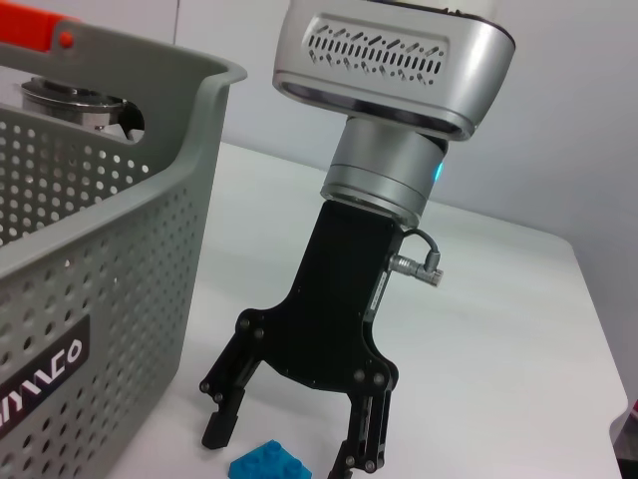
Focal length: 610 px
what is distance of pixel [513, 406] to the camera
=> roughly 43.4 cm
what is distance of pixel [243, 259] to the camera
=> roughly 55.3 cm
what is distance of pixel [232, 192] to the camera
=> roughly 70.9 cm
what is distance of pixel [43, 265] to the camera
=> roughly 18.9 cm
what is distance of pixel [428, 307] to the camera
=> roughly 54.5 cm
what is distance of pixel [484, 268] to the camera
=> roughly 66.0 cm
